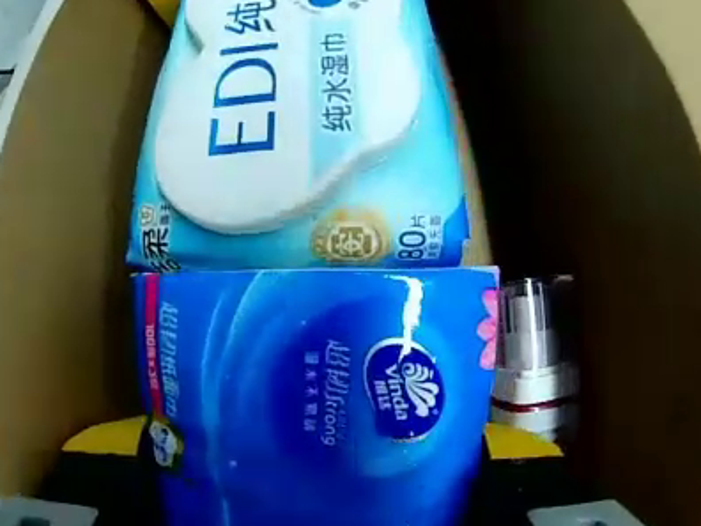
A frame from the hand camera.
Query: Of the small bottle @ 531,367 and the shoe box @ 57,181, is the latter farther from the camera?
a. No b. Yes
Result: a
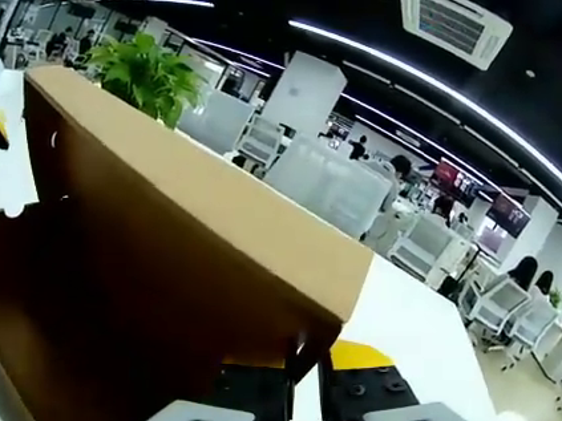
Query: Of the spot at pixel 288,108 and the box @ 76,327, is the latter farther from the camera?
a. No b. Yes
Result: a
